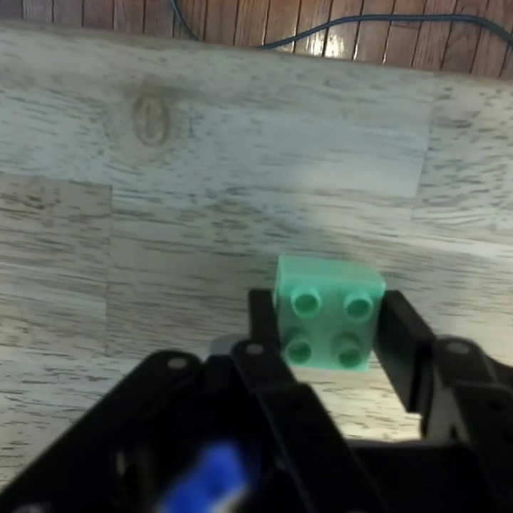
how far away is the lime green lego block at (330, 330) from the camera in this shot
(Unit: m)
0.160 m
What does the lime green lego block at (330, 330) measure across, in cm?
3.1 cm
